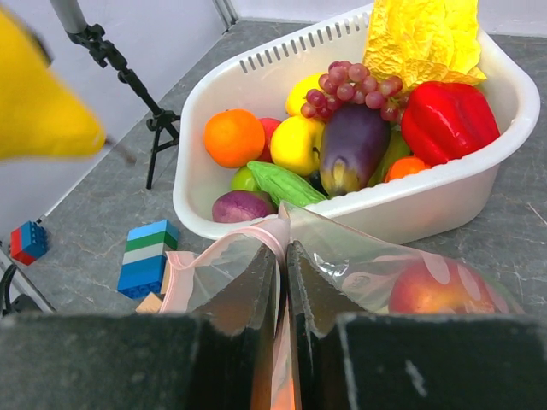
**Question:** Suppose the image is mirrored across its vertical midline. Is the white basket at (411, 208) then left or right of centre?
**Answer:** left

**Question:** Which would be the incorrect pick if the instruction was 'take the one on the left in this view', the eggplant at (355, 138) or the red pepper at (449, 127)?
**Answer:** the red pepper

**Question:** If I flick the red pepper at (449, 127) sideways toward whichever left-or-right border of the image is closest, does it go right or left?
**Answer:** right

**Question:** In an unaltered print of this photo, which half, left or right, should you tell a friend to check for the part of the white basket at (411, 208)?
**Answer:** right

**Question:** Were the eggplant dragged directly away from the gripper, would it drift right or left in this view?
**Answer:** right

